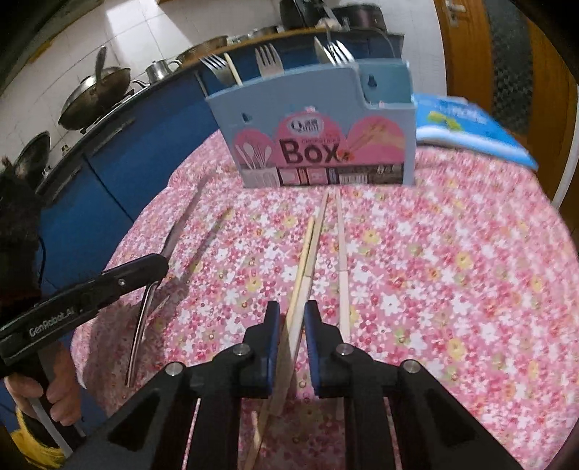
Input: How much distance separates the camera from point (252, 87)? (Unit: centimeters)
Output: around 14.4 cm
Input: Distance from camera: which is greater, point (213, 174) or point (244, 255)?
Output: point (213, 174)
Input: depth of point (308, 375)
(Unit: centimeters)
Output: around 10.8 cm
